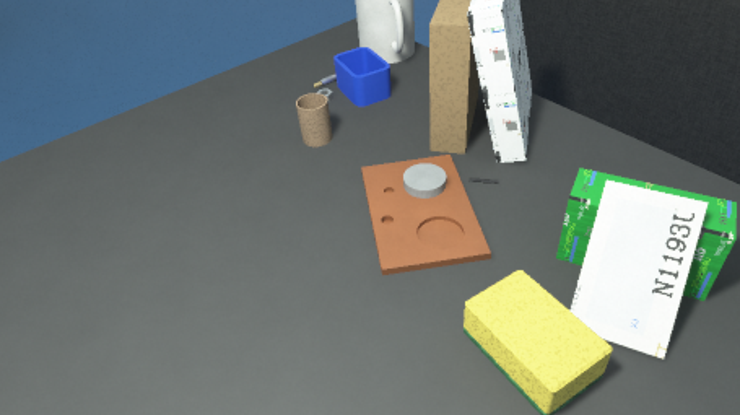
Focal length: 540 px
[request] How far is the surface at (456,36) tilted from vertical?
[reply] 0 deg
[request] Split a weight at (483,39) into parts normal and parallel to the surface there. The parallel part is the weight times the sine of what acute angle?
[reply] 90 deg
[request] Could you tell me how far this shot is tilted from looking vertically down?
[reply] 48 deg
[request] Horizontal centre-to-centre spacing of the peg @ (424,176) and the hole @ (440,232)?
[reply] 3 inches
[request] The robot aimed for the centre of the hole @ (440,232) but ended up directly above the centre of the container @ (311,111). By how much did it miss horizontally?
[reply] 9 inches
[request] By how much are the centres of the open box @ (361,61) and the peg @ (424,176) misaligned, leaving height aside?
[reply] 9 inches
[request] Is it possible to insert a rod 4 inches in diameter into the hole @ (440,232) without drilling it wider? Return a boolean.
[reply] false
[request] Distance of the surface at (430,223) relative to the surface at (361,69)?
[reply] 12 inches
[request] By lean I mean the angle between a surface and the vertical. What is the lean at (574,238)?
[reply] 0 deg
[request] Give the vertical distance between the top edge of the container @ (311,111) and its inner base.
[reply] 2 inches
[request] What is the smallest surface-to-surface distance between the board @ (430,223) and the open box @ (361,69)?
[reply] 5 inches
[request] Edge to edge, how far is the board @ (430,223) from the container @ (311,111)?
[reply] 3 inches
